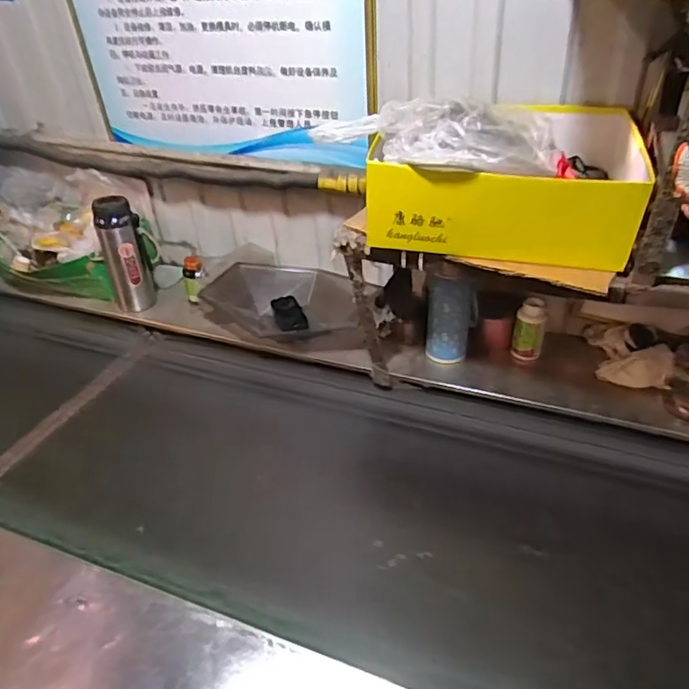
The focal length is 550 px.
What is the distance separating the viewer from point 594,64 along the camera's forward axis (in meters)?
0.77

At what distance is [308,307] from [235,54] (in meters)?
0.48

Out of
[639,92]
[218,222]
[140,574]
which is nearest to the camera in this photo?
[140,574]

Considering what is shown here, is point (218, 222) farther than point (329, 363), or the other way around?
point (218, 222)

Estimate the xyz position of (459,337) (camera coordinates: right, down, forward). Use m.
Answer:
(0.197, -0.011, 0.945)

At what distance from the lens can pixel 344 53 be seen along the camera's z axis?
891mm

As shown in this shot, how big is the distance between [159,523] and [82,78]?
909mm

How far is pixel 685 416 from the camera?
841 millimetres

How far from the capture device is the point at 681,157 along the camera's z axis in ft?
1.75

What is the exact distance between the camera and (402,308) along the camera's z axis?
1020mm

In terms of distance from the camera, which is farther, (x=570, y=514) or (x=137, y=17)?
(x=137, y=17)

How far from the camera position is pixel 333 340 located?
1.02 metres

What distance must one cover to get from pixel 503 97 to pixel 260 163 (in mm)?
446

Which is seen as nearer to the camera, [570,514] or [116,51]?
[570,514]

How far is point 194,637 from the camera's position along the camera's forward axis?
1.915 feet

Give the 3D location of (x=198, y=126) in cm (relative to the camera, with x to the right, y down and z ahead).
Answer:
(-28.5, -42.6, 107.4)

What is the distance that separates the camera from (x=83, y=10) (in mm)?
1020

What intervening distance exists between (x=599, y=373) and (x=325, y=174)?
0.58 meters

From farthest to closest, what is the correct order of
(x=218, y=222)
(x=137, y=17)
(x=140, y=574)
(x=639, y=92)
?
(x=218, y=222)
(x=137, y=17)
(x=639, y=92)
(x=140, y=574)

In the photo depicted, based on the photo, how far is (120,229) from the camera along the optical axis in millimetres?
1058

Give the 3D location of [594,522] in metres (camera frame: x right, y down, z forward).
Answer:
(0.328, 0.234, 0.723)

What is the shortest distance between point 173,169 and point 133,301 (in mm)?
283

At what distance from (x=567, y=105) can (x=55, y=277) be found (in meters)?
1.01
